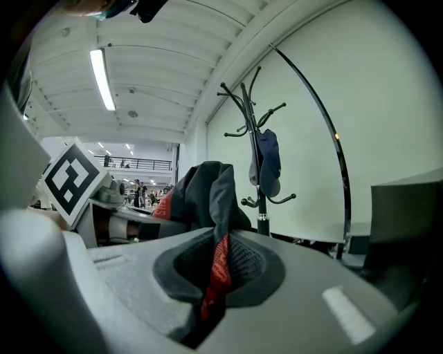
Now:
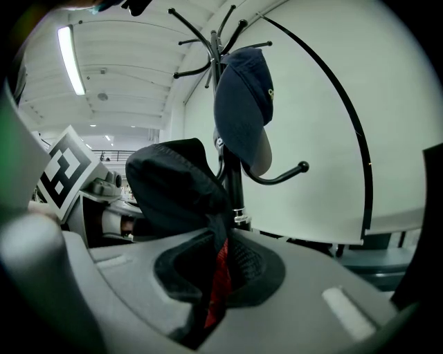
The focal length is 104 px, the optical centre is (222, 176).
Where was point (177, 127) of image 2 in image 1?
[200, 144]
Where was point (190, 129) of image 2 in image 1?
[212, 147]
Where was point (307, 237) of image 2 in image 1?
[302, 236]
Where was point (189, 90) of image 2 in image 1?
[211, 112]
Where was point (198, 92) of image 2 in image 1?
[219, 114]
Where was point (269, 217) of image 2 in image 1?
[280, 223]
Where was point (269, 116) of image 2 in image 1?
[278, 176]
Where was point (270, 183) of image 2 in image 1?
[278, 203]
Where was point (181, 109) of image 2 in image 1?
[203, 128]
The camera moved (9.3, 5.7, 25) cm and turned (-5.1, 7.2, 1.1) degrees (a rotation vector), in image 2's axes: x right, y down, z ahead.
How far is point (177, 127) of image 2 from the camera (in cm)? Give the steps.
Match in image 1: (200, 144)
Lens distortion: too large to triangulate
Estimated depth ≈ 155.0 cm
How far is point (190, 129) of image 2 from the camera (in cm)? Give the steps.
Match in image 1: (212, 147)
Lens distortion: small
Corrected for the turn = (212, 147) rotated by (5.1, -7.2, -1.1) degrees = (197, 136)
Shift in x = 197 - 190 = 7 px, too small to triangulate
Estimated depth ≈ 137.0 cm
